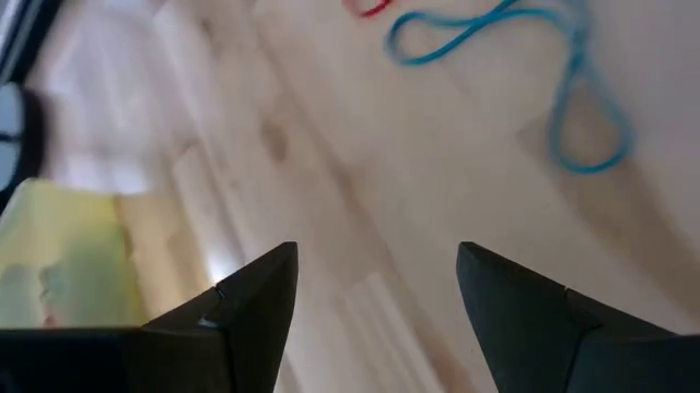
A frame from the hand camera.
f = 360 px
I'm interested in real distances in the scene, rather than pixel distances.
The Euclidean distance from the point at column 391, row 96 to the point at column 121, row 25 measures three hundred thirty-eight millimetres.
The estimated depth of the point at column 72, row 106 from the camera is four hundred twenty-seven millimetres.
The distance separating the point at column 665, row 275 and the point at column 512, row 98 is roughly ninety-one millimetres.
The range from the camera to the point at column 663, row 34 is one hundred thirty-three millimetres.
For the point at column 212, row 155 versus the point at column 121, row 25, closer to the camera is the point at column 212, row 155.
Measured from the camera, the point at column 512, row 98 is one hundred sixty-one millimetres away.
